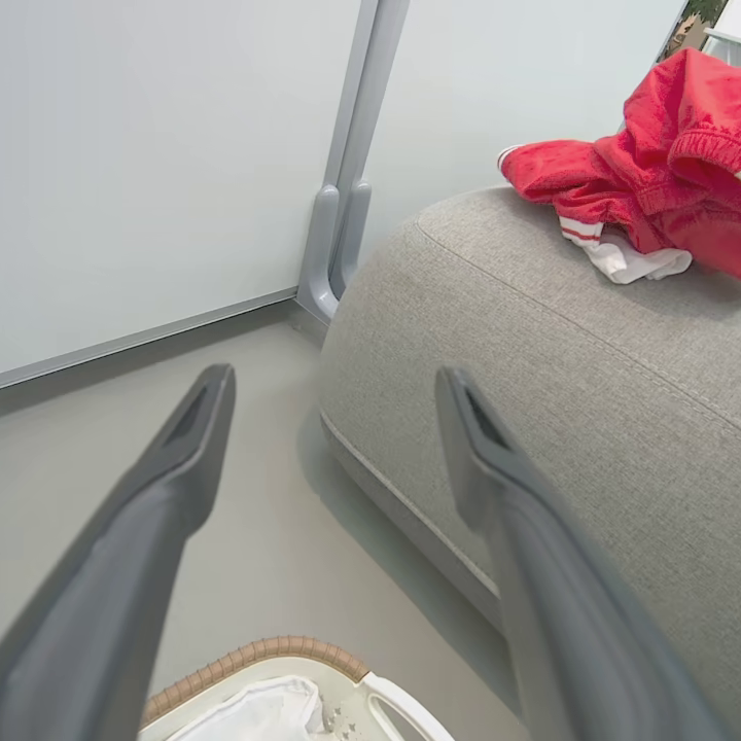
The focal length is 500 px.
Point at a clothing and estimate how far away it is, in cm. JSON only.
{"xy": [729, 150], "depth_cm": 27.5}
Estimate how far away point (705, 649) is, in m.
0.294
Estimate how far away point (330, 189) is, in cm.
69.2
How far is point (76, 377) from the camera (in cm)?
63.8
